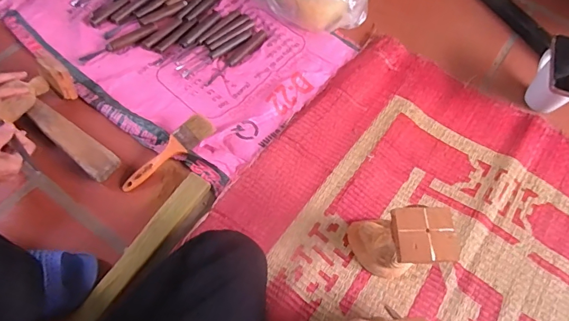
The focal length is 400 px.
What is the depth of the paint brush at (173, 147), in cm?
69.6
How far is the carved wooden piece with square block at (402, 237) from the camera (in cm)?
59.0
